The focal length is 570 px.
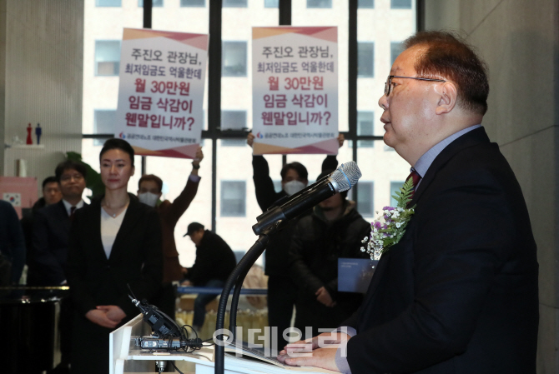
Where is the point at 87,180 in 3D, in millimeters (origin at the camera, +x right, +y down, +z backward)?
(-2210, -77, -6578)

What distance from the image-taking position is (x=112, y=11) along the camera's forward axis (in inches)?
298

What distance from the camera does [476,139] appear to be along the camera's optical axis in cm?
134

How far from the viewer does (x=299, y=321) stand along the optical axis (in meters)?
3.97

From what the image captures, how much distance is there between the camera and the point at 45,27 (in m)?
7.01

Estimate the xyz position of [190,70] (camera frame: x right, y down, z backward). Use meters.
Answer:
(-0.78, -1.02, -5.00)

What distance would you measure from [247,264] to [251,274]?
5.42 metres

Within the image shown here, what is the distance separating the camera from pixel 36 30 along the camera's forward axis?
6.79 meters

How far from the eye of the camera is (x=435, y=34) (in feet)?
4.86

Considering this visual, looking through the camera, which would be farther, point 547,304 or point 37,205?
point 37,205

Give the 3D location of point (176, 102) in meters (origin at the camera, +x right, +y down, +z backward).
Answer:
(-0.88, -0.72, -4.90)

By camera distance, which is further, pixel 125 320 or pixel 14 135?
pixel 14 135

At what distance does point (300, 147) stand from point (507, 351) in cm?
380

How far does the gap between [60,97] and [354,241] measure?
5.02 meters

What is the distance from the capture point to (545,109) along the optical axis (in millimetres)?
2881

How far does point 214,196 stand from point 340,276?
4.00 m

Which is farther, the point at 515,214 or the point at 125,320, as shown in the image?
the point at 125,320

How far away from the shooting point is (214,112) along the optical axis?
733 centimetres

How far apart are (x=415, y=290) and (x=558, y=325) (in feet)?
6.27

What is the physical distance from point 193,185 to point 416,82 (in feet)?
11.6

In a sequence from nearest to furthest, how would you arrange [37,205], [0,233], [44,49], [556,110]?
[556,110]
[0,233]
[37,205]
[44,49]

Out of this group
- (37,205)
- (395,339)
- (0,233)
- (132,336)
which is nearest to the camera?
(395,339)

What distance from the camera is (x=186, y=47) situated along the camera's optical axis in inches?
199
